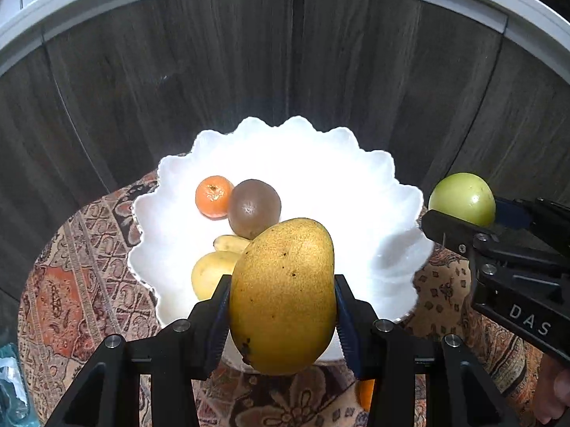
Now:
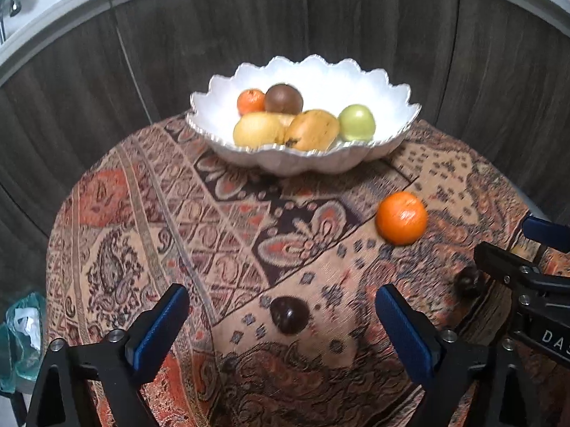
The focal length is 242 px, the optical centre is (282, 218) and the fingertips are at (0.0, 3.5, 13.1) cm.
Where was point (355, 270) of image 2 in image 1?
out of view
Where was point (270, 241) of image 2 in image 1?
[247, 413]
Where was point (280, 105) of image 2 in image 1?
[248, 227]
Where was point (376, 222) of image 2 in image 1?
[356, 390]
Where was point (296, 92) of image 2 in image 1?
[271, 192]
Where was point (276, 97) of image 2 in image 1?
[244, 213]
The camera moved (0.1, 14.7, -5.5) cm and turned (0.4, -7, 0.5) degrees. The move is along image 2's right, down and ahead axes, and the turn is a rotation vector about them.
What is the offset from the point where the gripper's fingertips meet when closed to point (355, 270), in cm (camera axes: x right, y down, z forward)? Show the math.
Same point in image 1: out of view, so can't triangulate
Estimated depth ≈ 18.6 cm
Right of the camera ≈ 5.9 cm
Down from the camera ≈ 4.2 cm
From the fingertips = (right, down, depth) − fingertips = (5.9, 4.2, 18.6) − (0.0, 3.5, 13.1) = (5.9, 0.7, 5.5) cm
Is that point where the fingertips would close? no
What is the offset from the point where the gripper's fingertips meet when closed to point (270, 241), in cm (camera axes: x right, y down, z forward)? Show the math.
Same point in image 1: (247, 413)
Lens distortion: too large to triangulate
Estimated depth ≈ 21.0 cm
Right of the camera = (x − centre x) × depth / focal length = (270 − 282) × 21.0 / 242 = -1.0 cm
Down from the camera = (y − centre y) × depth / focal length = (241 − 218) × 21.0 / 242 = 2.0 cm
From the fingertips = (right, down, depth) − fingertips = (-1.0, 2.0, 21.0) − (0.0, 3.5, 13.1) = (-1.0, -1.5, 7.9) cm
Is that point where the fingertips would close? no
